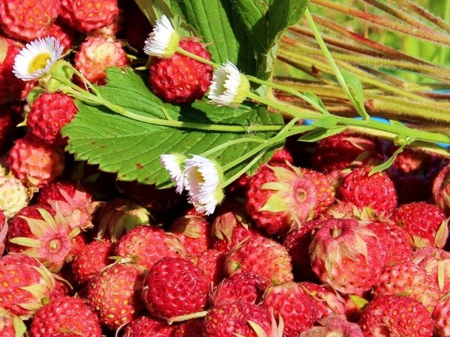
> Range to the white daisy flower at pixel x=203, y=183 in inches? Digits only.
10.7
